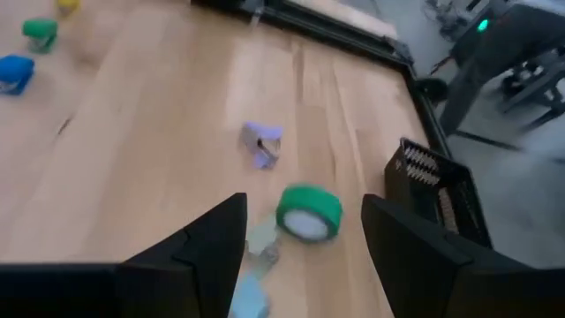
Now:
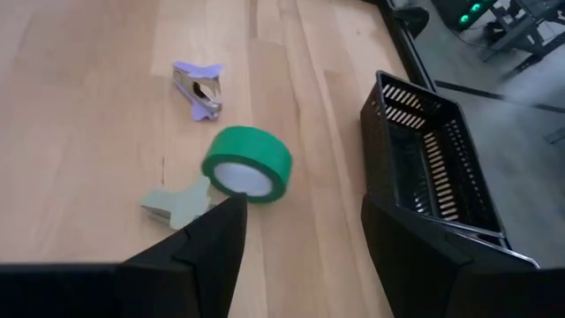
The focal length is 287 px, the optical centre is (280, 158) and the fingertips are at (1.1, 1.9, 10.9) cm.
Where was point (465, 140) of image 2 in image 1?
[473, 198]
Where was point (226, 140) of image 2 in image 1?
[294, 194]
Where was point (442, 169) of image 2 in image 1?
[452, 218]
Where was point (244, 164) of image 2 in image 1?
[307, 213]
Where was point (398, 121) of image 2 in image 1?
[417, 178]
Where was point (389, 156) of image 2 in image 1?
[408, 204]
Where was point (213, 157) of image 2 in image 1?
[284, 206]
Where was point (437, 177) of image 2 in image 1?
[448, 226]
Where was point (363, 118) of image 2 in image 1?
[387, 173]
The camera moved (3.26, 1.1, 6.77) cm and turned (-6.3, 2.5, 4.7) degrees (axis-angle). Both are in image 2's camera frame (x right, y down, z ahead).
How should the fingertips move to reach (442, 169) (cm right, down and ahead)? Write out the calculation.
Same point in image 1: (452, 218)
Lens distortion: small
Corrected for the turn = (452, 218) rotated by (6.3, -2.5, -4.7) degrees = (436, 171)
Disparity in x = 436 - 442 = -6 px, too small to triangulate
Depth by eye: about 31.0 cm
Right of the camera: about 17.7 cm
Down from the camera: about 1.1 cm
From the fingertips = (right, down, depth) - fingertips = (17.7, 1.1, 31.0) - (1.1, 1.9, 10.9) = (16.6, -0.8, 20.1) cm
Between the fingers? no
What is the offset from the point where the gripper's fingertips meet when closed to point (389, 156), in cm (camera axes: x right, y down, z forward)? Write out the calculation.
Same point in image 1: (408, 204)
Lens distortion: small, but the shift is too small to rely on once the turn is undone
Depth by eye: about 24.0 cm
Right of the camera = (x - centre x) * depth / focal length = (389 - 280) * 24.0 / 287 = 9.1 cm
Down from the camera = (y - centre y) * depth / focal length = (156 - 158) * 24.0 / 287 = -0.2 cm
From the fingertips = (right, down, depth) - fingertips = (9.1, -0.2, 24.0) - (1.1, 1.9, 10.9) = (8.0, -2.1, 13.1) cm
Between the fingers? no
